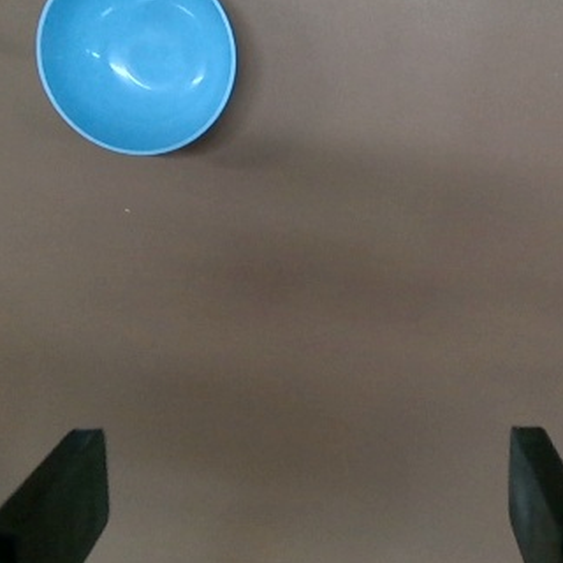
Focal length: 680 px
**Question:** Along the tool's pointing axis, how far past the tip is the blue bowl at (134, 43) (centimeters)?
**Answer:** roughly 34 cm

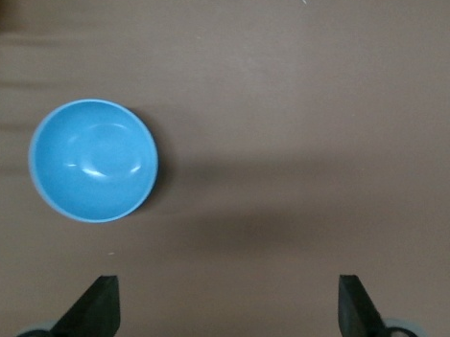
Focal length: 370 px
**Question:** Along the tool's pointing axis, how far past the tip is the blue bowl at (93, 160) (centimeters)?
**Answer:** roughly 27 cm

